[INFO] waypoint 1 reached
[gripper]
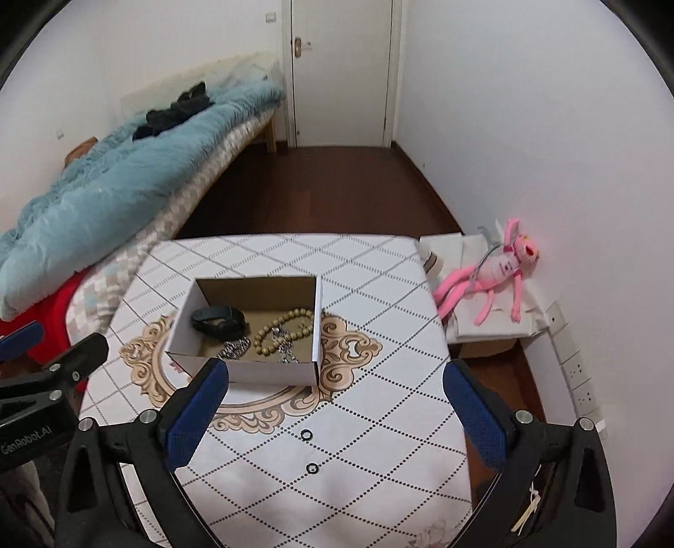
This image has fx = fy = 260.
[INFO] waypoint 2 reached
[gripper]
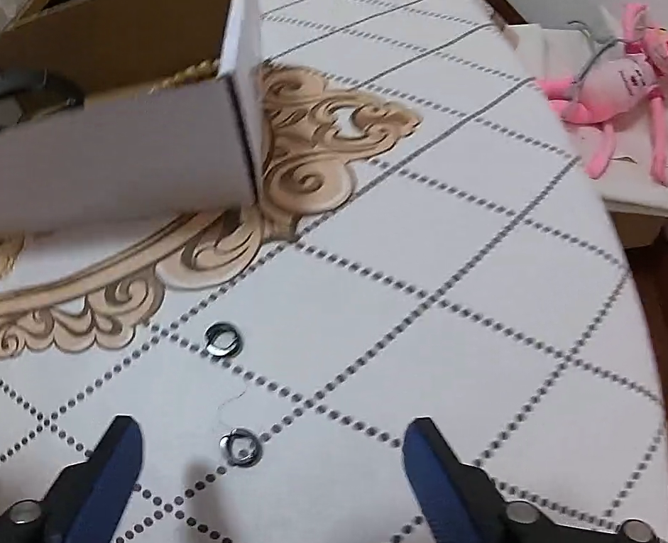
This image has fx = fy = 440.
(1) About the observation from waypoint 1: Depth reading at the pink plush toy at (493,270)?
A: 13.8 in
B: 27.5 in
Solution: B
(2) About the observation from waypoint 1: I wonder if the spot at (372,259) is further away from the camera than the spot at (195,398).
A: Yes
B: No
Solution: A
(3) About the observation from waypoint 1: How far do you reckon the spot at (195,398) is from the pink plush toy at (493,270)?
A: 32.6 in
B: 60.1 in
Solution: A
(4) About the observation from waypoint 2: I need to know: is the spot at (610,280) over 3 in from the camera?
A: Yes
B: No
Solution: A
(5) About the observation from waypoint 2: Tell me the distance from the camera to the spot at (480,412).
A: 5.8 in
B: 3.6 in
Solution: A
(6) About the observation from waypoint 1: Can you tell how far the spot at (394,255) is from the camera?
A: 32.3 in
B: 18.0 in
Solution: B
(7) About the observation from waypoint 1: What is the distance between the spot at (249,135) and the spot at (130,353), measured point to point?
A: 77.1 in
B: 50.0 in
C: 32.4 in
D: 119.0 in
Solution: B
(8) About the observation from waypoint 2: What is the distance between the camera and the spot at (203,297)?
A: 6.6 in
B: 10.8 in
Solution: A
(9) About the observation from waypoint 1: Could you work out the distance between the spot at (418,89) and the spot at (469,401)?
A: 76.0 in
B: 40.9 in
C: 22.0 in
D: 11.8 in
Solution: A
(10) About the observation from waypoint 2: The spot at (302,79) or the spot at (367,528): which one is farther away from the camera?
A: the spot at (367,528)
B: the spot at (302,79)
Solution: B
